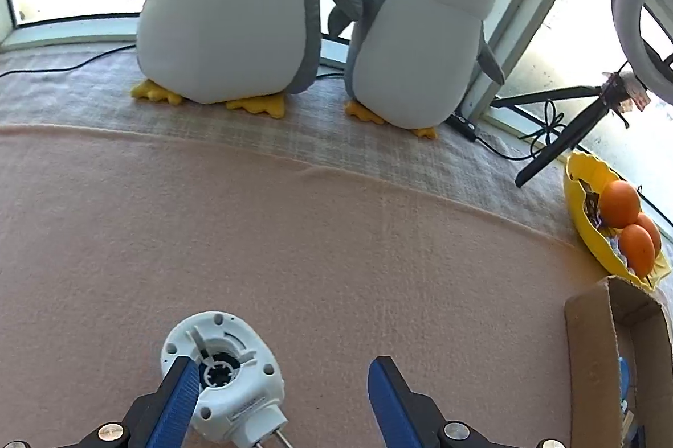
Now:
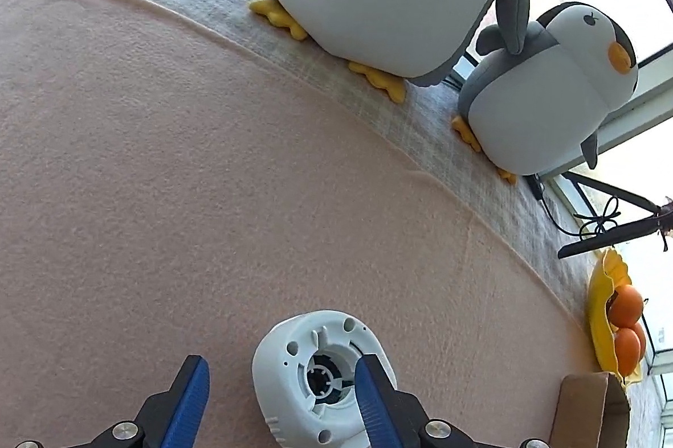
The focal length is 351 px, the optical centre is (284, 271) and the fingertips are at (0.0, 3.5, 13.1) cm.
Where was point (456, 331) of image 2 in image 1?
[388, 298]
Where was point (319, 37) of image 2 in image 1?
[191, 94]
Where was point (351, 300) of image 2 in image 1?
[258, 301]
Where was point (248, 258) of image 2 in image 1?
[158, 295]
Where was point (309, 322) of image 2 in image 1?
[183, 325]
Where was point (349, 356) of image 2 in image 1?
[228, 345]
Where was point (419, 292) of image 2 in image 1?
[333, 274]
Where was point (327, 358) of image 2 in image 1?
[224, 354]
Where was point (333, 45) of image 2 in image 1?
[205, 96]
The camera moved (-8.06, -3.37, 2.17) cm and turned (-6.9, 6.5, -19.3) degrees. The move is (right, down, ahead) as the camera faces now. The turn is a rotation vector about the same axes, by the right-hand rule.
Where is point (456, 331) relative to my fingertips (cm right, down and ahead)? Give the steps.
Same point in image 1: (388, 298)
Lens distortion: too large to triangulate
Estimated depth ≈ 22.6 cm
Right of the camera ≈ 12.2 cm
Down from the camera ≈ 4.2 cm
From the fingertips = (right, down, depth) - fingertips = (12.2, 4.2, 22.6) - (0.0, 3.5, 13.1) = (12.2, 0.7, 9.5) cm
Between the fingers? no
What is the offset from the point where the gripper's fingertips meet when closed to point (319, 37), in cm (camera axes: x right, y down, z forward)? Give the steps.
Same point in image 1: (191, 94)
Lens distortion: too large to triangulate
Estimated depth ≈ 23.1 cm
Right of the camera ≈ 2.8 cm
Down from the camera ≈ -18.5 cm
From the fingertips = (right, down, depth) - fingertips = (2.8, -18.5, 23.1) - (0.0, 3.5, 13.1) = (2.8, -22.0, 10.0) cm
Between the fingers? no
